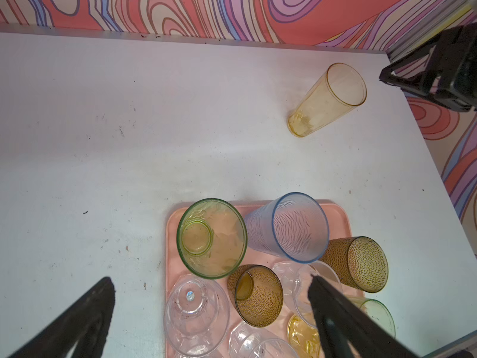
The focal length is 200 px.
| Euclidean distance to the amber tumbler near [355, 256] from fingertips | 32 cm |
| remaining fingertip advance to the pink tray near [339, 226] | 27 cm |
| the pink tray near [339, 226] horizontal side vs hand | Right |
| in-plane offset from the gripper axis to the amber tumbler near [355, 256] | Right 23 cm, then down 16 cm |
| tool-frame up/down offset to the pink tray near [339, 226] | Down 20 cm |
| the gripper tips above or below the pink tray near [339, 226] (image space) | Below |
